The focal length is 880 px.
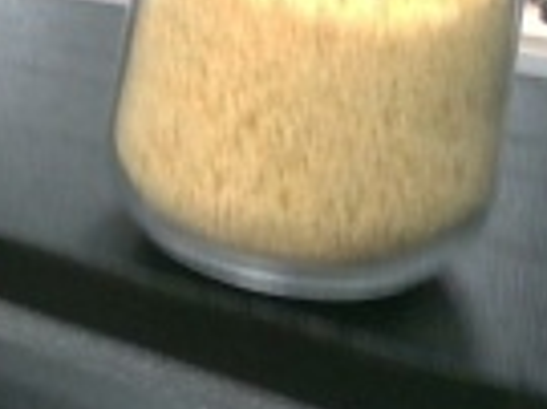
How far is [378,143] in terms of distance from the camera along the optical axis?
13.0 cm

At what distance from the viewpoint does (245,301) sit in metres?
0.135

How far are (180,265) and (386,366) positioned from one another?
1.35 inches

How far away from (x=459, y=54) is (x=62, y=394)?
0.250 meters

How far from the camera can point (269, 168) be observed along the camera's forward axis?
12.9cm

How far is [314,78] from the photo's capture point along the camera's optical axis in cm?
12.6

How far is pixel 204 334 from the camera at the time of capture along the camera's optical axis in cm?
13.5

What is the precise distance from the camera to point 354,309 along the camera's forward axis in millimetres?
137

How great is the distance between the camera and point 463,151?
0.139 m

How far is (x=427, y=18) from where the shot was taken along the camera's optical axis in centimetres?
12.9

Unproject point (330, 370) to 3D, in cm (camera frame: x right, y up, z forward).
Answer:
(0.7, -2.3, 13.1)

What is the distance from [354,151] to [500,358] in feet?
0.114

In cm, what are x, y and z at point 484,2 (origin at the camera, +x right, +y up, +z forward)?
(3.0, 3.0, 13.4)

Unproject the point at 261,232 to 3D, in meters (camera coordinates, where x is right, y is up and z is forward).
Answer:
(-0.002, -0.004, 0.131)

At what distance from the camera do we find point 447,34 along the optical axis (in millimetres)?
131
